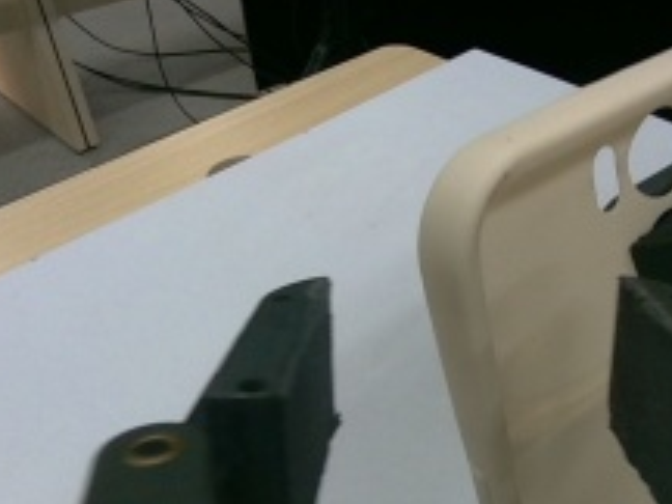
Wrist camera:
**delta depth the spot at pixel x=430, y=477 vs the cream phone case at x=570, y=424 (cm)?**
16.1

**Tell me how far into the scene the spot at pixel x=346, y=262 sits, measured from the camera. Answer in cm.**
38.9

**camera to the spot at pixel x=150, y=241 distance pls
Answer in cm.**
41.6

